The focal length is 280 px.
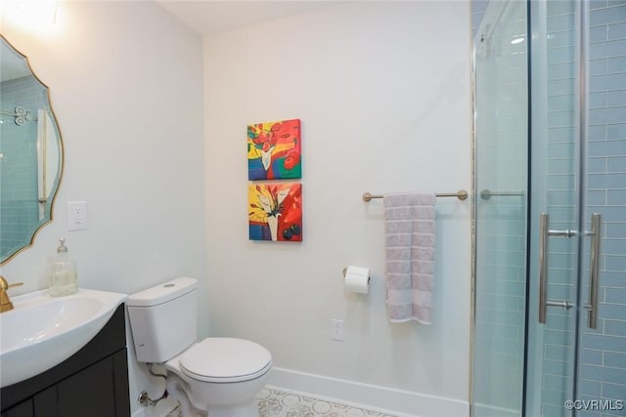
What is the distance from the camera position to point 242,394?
48.7 inches

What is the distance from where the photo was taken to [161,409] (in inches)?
62.6

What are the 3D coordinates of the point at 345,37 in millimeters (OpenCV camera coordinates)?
(192, -1004, 1659)

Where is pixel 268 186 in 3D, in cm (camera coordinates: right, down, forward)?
(-28, -14, 181)

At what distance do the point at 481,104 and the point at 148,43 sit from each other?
1798 mm

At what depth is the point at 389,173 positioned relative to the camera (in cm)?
160

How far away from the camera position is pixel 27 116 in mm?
1081

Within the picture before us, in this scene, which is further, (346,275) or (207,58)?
(207,58)

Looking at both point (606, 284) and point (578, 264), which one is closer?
point (578, 264)

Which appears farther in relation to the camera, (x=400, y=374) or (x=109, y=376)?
(x=400, y=374)

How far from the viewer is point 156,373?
1548 millimetres

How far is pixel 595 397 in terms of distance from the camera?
1300 millimetres

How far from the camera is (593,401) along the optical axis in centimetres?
130

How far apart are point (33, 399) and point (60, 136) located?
3.16ft

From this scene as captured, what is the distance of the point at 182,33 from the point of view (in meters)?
1.81

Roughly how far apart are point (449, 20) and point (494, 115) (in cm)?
66

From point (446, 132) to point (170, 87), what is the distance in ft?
5.32

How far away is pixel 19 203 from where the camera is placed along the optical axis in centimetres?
106

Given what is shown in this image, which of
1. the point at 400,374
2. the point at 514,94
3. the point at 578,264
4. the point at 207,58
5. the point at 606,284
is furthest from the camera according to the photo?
the point at 207,58

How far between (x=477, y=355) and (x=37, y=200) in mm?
2061

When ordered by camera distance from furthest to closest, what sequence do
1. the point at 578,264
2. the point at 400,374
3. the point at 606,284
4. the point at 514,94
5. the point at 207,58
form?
the point at 207,58 → the point at 400,374 → the point at 606,284 → the point at 514,94 → the point at 578,264

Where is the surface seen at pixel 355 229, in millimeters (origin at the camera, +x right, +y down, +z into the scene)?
(251, 127, 1668)

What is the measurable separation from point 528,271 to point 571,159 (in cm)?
33
